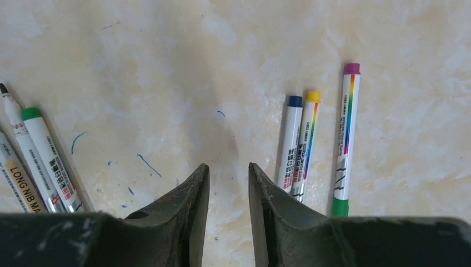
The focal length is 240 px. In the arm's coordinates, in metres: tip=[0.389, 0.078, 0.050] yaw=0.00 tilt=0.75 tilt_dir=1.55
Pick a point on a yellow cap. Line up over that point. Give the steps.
Yellow cap: pixel (312, 97)
Going straight down, the gripper lands at: (228, 157)
Error right in the picture ≈ 0.059 m
Error up in the picture ≈ 0.045 m
Picture right, in the arm's axes = (cos(yaw), sin(yaw)) = (cos(0.00), sin(0.00)) = (1.000, 0.000)
Picture up, in the arm's axes = (-sin(yaw), cos(yaw)) = (0.000, 1.000)
Move = error right × picture right + error up × picture up = 0.059 × (1.000, 0.000) + 0.045 × (0.000, 1.000) = (0.059, 0.045) m
New position = tip + move = (0.389, 0.078) + (0.059, 0.045) = (0.448, 0.123) m
Distance to move = √(0.059² + 0.045²) = 0.074 m
Already lined up (within 0.02 m)? 0.074 ≥ 0.02, so no
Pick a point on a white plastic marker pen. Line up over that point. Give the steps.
White plastic marker pen: pixel (40, 133)
Going straight down, the gripper lands at: (228, 157)
Error right in the picture ≈ -0.128 m
Error up in the picture ≈ 0.019 m
Picture right, in the arm's axes = (cos(yaw), sin(yaw)) = (cos(0.00), sin(0.00)) = (1.000, 0.000)
Picture up, in the arm's axes = (-sin(yaw), cos(yaw)) = (0.000, 1.000)
Move = error right × picture right + error up × picture up = -0.128 × (1.000, 0.000) + 0.019 × (0.000, 1.000) = (-0.128, 0.019) m
New position = tip + move = (0.389, 0.078) + (-0.128, 0.019) = (0.261, 0.097) m
Distance to move = √((-0.128)² + 0.019²) = 0.129 m
Already lined up (within 0.02 m)? 0.129 ≥ 0.02, so no
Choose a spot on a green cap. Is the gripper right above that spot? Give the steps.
Green cap: pixel (30, 112)
Going straight down, the gripper lands at: (228, 157)
Error right in the picture ≈ -0.133 m
Error up in the picture ≈ 0.033 m
Picture right, in the arm's axes = (cos(yaw), sin(yaw)) = (cos(0.00), sin(0.00)) = (1.000, 0.000)
Picture up, in the arm's axes = (-sin(yaw), cos(yaw)) = (0.000, 1.000)
Move = error right × picture right + error up × picture up = -0.133 × (1.000, 0.000) + 0.033 × (0.000, 1.000) = (-0.133, 0.033) m
New position = tip + move = (0.389, 0.078) + (-0.133, 0.033) = (0.256, 0.111) m
Distance to move = √((-0.133)² + 0.033²) = 0.137 m
Lined up (within 0.02 m)? 0.137 ≥ 0.02, so no
